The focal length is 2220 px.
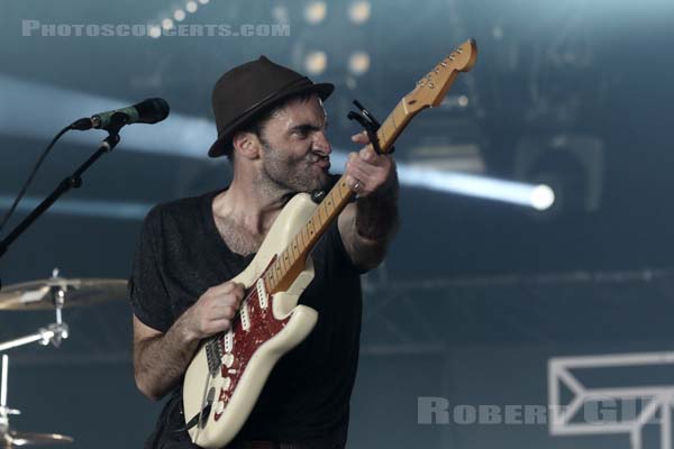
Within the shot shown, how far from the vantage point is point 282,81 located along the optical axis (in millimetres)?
4652

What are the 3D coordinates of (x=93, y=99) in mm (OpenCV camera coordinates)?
(-1333, -686, 12156)

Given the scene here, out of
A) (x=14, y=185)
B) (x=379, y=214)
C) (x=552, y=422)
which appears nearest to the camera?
(x=379, y=214)

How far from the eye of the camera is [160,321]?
468cm

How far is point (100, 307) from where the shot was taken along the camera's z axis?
1251 cm

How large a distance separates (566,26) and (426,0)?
753 millimetres

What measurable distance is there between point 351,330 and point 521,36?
6.86 meters

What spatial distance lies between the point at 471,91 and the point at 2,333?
3.32m

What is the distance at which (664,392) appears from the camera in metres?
10.4

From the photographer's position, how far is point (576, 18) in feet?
36.3

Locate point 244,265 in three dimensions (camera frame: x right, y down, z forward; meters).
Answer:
(-0.19, 0.09, 4.62)

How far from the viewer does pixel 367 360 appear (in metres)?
11.8

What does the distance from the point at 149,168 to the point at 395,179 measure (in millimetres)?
8482

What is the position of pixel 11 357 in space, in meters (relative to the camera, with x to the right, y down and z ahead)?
(-1.85, 0.76, 12.60)

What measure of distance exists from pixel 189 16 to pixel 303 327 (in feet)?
25.1

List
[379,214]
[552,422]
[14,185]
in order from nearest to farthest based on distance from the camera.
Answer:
1. [379,214]
2. [552,422]
3. [14,185]

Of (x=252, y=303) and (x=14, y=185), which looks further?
(x=14, y=185)

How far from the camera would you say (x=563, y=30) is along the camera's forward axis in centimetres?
1112

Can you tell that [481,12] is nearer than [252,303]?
No

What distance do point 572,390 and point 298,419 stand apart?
653cm

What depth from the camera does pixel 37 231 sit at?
41.2 ft

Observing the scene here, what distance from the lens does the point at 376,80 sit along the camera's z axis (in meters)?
11.4

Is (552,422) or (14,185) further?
(14,185)
